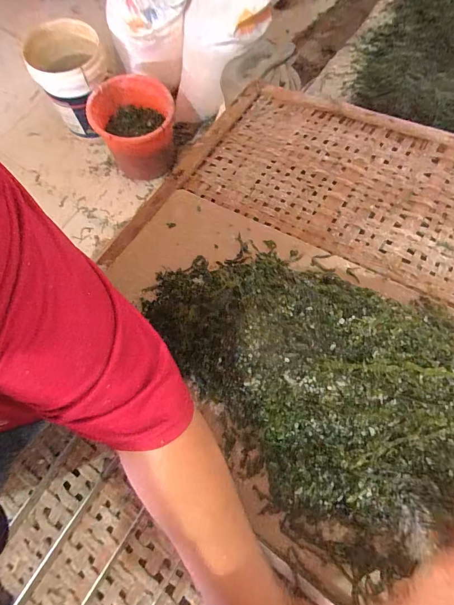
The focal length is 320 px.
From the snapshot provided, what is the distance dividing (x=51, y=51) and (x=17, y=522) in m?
1.530

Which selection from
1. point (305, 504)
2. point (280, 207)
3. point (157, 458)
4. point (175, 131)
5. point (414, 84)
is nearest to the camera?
point (157, 458)

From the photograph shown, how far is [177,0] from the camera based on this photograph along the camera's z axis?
1.150 metres

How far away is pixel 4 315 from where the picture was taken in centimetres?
18.2

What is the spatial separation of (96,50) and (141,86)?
212 millimetres

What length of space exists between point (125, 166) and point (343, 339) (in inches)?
52.46

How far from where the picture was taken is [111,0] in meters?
1.133

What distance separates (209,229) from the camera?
52.1cm

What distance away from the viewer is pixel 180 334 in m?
0.425

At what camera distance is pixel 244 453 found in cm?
38.2

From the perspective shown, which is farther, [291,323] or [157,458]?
[291,323]

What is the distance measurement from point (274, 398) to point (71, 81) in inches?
53.96

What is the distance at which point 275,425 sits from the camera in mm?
375

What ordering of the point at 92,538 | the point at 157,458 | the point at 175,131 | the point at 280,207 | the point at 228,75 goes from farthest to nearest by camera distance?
the point at 175,131 > the point at 228,75 > the point at 280,207 > the point at 92,538 > the point at 157,458

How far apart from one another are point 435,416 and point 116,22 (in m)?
1.573

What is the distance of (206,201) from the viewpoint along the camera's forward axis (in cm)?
55.2

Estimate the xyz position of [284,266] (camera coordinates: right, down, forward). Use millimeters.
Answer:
(84, -53, 473)

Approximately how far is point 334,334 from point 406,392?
0.281ft

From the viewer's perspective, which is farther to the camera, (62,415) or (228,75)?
(228,75)

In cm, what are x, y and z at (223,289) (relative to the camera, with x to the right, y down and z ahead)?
(-0.4, -1.7, 42.6)

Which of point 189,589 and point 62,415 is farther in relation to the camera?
point 189,589

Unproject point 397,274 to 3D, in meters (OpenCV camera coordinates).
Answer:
(0.243, -0.039, 0.459)

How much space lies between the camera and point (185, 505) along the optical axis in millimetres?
276
